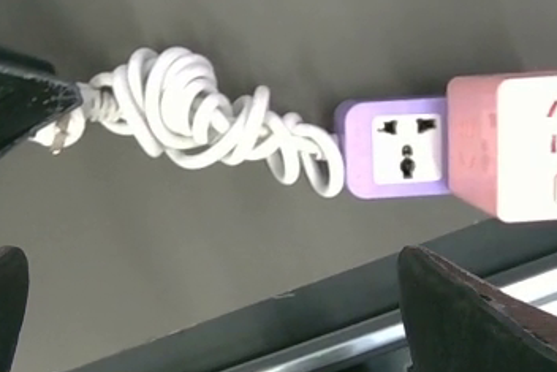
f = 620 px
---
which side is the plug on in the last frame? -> Right.
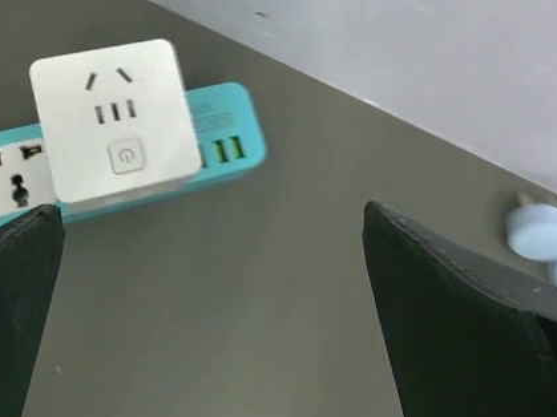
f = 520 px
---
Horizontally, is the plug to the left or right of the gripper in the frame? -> Left.
